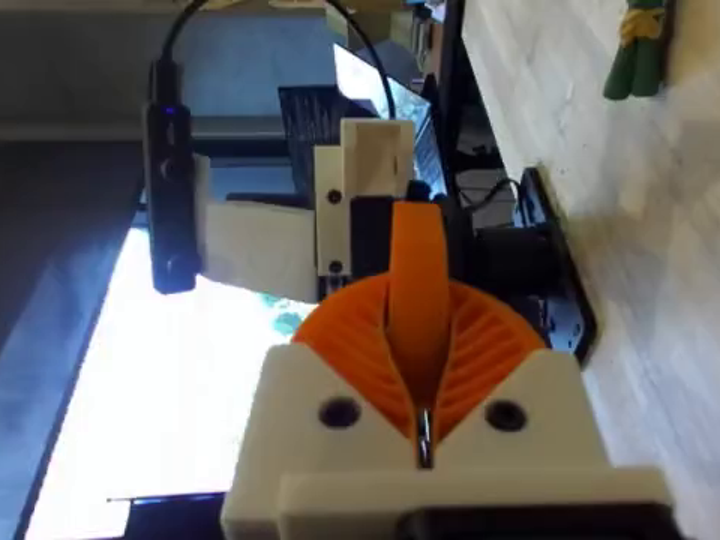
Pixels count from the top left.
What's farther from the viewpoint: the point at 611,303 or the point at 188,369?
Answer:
the point at 188,369
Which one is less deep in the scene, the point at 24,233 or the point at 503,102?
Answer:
the point at 503,102
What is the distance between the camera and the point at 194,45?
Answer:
396.5 centimetres
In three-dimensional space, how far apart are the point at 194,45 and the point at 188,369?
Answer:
229.3 centimetres
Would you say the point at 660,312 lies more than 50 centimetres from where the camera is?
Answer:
no
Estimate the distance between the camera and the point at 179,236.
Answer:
38.2 centimetres
